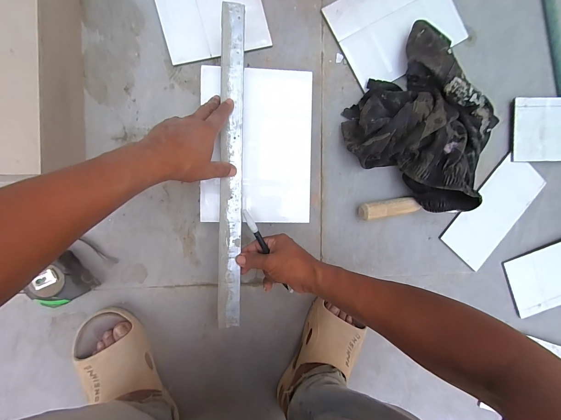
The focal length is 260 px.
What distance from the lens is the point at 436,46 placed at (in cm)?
46.0

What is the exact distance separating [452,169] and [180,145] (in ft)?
1.41

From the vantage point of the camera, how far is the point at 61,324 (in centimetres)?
45.8

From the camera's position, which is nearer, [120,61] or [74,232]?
[74,232]

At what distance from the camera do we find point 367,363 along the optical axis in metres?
0.54

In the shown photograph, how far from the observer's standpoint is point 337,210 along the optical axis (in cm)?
51.9

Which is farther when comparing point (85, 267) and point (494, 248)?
point (494, 248)

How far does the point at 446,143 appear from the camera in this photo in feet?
1.49

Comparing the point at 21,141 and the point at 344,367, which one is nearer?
the point at 21,141

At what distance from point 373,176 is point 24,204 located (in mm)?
499

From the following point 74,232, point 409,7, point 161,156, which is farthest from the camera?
point 409,7

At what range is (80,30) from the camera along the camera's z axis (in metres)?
0.44

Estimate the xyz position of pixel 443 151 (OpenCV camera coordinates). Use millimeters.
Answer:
(282, -102, 457)

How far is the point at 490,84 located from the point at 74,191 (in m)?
0.73

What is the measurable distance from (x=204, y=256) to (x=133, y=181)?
249 millimetres

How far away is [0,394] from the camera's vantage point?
1.469 ft

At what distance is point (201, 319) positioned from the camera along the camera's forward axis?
1.607 feet

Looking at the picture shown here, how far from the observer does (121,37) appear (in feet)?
1.48

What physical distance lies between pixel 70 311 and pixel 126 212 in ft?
0.64

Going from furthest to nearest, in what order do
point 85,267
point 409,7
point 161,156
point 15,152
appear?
1. point 409,7
2. point 85,267
3. point 15,152
4. point 161,156

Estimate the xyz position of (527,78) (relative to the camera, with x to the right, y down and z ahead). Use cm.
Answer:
(52.0, -27.7, 55.7)

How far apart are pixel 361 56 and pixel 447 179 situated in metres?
0.28

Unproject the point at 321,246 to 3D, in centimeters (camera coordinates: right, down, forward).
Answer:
(7.9, 7.1, 51.6)
